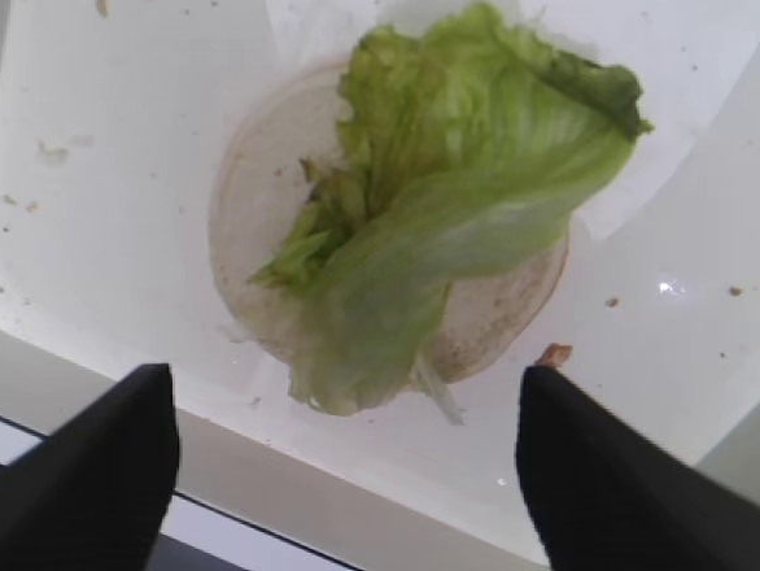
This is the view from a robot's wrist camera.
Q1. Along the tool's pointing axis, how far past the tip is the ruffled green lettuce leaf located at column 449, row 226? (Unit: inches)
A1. approximately 1.0 in

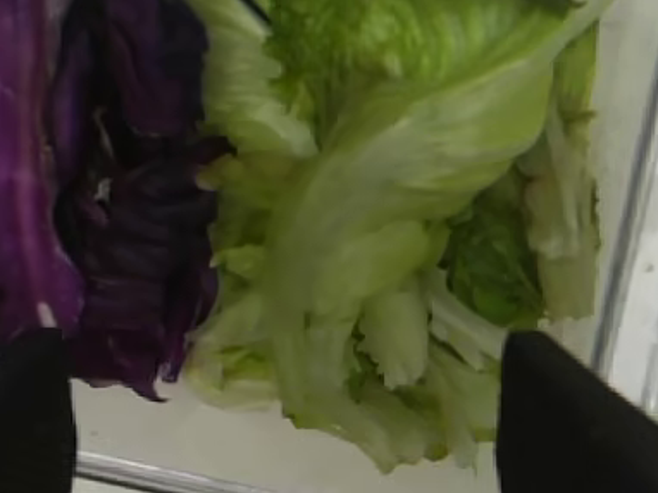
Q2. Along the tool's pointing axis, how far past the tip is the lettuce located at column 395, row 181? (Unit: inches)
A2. approximately 2.3 in

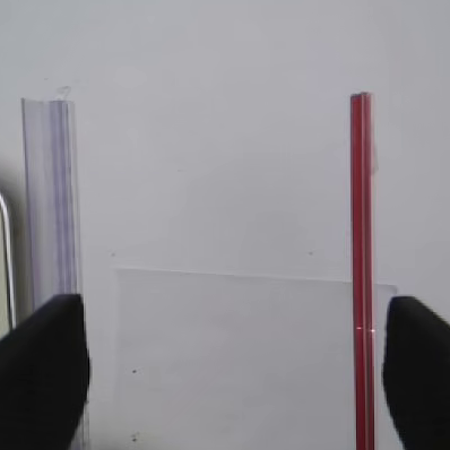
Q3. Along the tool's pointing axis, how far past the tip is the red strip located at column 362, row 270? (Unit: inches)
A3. approximately 6.6 in

